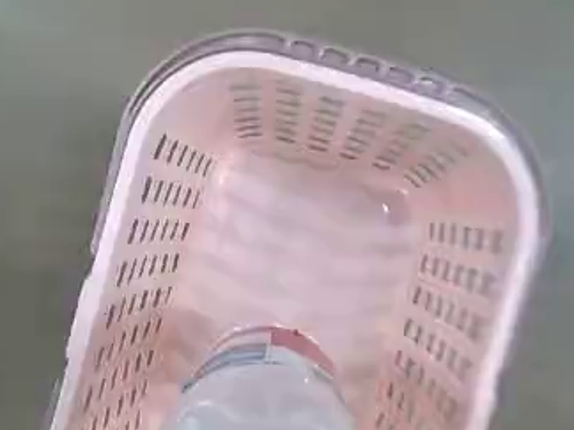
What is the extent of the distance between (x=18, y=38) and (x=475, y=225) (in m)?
0.337

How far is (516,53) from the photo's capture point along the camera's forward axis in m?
0.480

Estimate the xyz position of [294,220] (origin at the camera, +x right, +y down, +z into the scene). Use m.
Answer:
(0.006, 0.004, 0.478)

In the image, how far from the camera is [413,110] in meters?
0.312

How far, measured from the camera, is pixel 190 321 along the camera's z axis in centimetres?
47.9

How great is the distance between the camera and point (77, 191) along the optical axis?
0.483 metres

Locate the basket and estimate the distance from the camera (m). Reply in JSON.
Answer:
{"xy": [449, 291], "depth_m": 0.390}

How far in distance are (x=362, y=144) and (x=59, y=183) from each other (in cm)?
21.7

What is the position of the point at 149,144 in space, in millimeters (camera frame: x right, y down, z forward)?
(-66, -34, 331)

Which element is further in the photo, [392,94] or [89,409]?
[89,409]

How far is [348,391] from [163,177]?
208 mm

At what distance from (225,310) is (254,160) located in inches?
4.20

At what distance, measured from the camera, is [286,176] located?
47.8cm

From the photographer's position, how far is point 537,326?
0.479 metres

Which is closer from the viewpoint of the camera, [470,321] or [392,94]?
[392,94]

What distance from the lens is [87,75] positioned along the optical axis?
0.483 meters

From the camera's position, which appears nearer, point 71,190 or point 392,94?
point 392,94

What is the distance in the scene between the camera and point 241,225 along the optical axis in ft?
1.569
